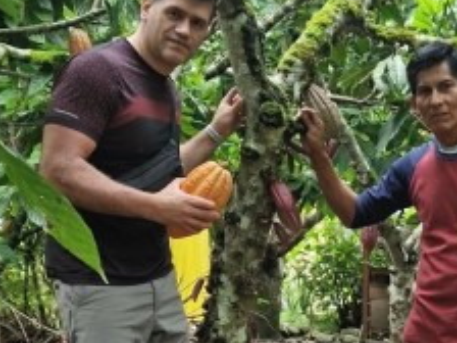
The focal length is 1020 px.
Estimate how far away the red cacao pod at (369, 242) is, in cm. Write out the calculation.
Edge pixels: (365, 227), (368, 255)
Physical size ≈ 10.0 cm
Size in pixels = √((368 − 365)² + (255 − 227)²) = 28 px
Depth = focal length × physical size ÷ size in pixels = 1020 × 10.0 ÷ 28 = 364.3 cm
